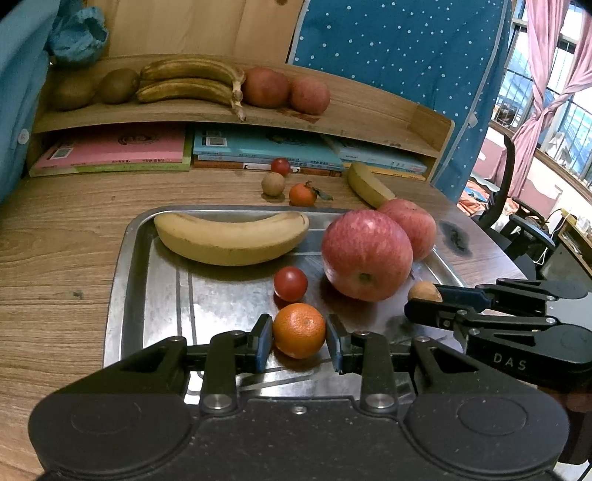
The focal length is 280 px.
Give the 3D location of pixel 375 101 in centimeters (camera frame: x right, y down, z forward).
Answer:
(14.7, -29.4, 45.8)

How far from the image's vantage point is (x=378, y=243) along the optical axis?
17.5 centimetres

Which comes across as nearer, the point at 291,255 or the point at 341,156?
the point at 291,255

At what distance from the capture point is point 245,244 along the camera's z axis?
0.193 meters

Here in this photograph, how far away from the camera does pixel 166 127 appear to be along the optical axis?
34.7 centimetres

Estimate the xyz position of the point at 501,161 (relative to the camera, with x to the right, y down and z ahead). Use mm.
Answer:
(1864, -865, 1936)

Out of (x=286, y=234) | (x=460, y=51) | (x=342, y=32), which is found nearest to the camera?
(x=286, y=234)

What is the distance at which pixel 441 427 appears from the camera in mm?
45

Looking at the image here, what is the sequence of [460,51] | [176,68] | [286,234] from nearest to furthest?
[286,234]
[176,68]
[460,51]

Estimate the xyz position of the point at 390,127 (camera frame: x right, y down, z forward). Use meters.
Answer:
(0.177, -0.248, 0.475)

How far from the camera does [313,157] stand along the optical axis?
374 millimetres

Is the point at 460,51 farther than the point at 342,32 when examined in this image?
Yes

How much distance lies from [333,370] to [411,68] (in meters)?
0.576

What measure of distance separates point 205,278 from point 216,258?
0.017 metres

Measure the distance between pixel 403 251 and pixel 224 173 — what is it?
9.26 inches

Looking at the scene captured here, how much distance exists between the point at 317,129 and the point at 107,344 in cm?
35.2

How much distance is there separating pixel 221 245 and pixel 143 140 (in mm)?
245

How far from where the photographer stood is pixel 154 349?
0.085 metres

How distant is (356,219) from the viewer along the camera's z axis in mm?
185

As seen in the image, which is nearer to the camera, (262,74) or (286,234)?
(286,234)

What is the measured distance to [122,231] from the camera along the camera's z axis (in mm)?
204

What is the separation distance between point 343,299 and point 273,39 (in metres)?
0.403

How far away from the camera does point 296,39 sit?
355 mm
